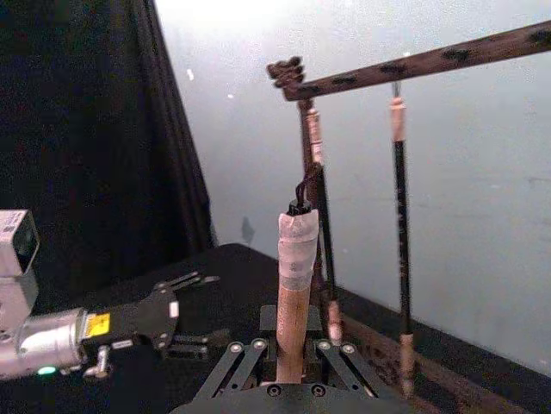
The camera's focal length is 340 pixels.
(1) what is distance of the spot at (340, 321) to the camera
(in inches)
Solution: around 13.6 inches
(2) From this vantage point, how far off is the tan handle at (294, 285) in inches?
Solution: around 4.8 inches
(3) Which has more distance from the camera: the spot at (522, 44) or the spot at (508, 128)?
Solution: the spot at (508, 128)
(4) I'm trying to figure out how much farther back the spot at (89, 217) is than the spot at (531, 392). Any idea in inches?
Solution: around 19.8 inches
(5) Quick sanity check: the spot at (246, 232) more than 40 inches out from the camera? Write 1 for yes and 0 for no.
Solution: 0
